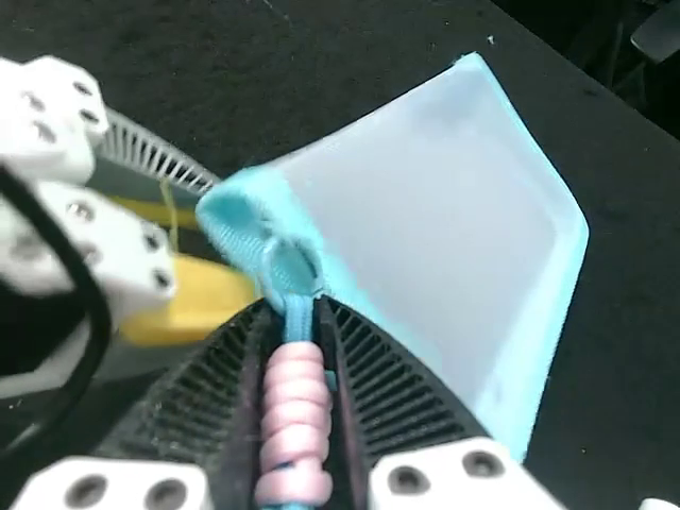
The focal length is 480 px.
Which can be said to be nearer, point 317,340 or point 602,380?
point 317,340

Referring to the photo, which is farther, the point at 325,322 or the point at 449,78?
the point at 449,78

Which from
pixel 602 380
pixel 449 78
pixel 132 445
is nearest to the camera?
pixel 132 445

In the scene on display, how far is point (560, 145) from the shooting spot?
33.7 cm

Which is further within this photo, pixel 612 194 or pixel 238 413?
pixel 612 194

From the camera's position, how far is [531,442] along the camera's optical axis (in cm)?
21.3

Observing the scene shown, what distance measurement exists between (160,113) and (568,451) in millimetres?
266

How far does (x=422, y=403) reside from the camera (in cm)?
9.1

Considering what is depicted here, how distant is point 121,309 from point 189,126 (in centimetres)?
18.7

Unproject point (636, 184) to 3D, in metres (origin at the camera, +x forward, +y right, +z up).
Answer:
(0.333, 0.199, 0.049)

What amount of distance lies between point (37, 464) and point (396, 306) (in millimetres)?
153

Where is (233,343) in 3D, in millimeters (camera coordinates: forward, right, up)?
(108, -26, -20)

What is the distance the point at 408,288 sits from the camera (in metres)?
0.237

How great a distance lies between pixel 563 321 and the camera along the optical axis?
9.98 inches

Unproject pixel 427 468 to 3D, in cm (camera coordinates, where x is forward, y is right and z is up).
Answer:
(7.5, 1.2, -3.3)

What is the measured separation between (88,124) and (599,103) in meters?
0.369

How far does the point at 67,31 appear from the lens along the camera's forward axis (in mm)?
282

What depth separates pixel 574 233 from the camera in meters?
0.290

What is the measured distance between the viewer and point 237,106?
0.282 metres

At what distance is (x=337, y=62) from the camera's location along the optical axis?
1.076 feet

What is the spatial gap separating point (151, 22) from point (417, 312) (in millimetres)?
245

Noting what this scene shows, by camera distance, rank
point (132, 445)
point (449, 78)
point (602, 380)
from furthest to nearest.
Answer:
point (449, 78), point (602, 380), point (132, 445)

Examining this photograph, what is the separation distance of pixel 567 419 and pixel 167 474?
0.204 m
